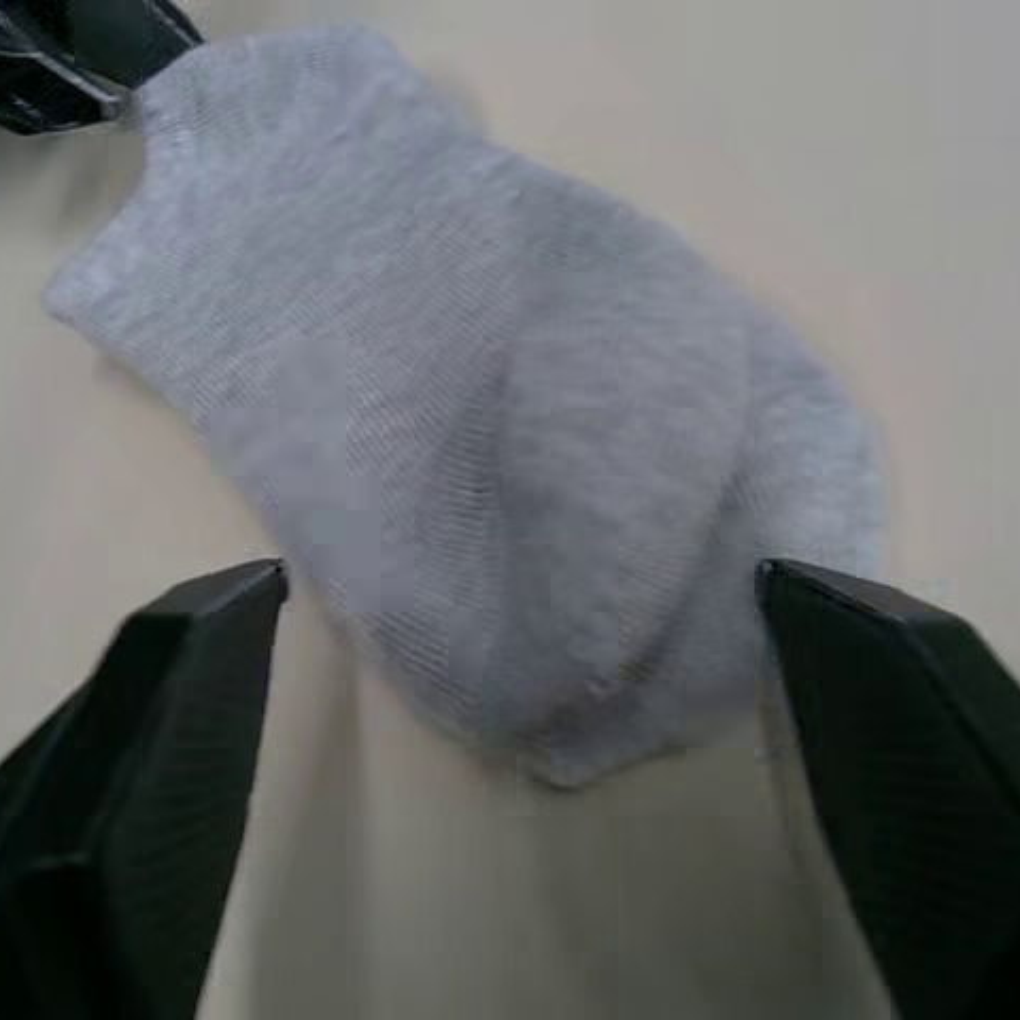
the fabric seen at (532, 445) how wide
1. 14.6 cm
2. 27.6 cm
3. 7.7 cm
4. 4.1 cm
3. 7.7 cm
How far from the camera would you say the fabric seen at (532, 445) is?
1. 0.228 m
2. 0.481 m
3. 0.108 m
3. 0.108 m
